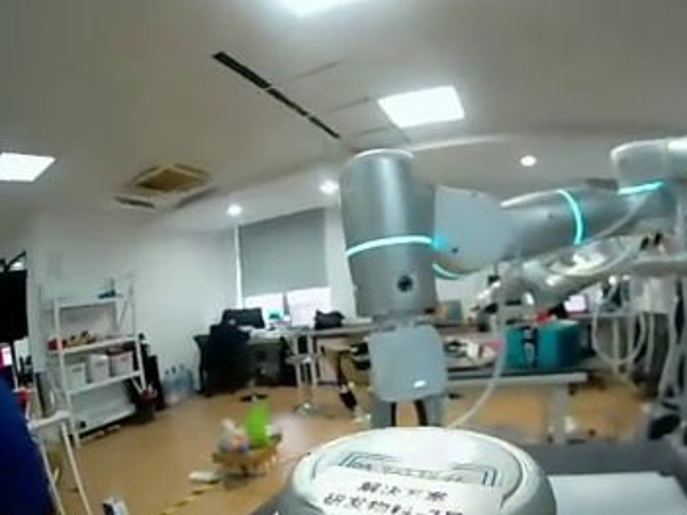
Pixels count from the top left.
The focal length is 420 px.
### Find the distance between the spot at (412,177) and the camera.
46.5 cm

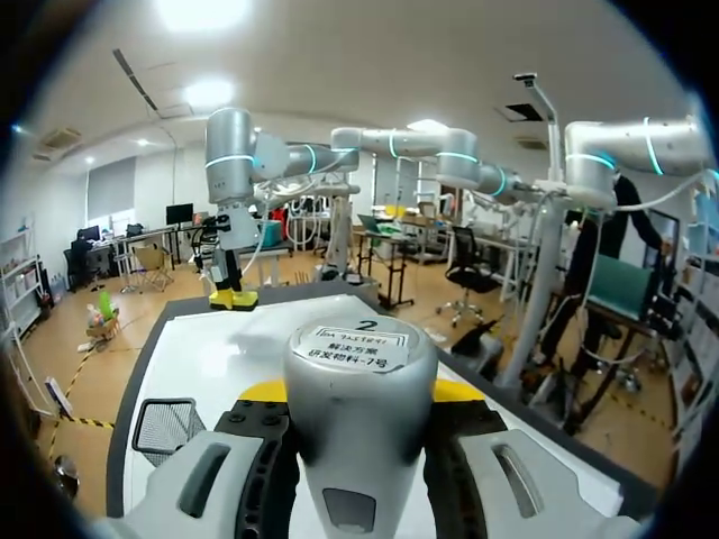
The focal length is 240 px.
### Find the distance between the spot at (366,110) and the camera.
316.5 cm

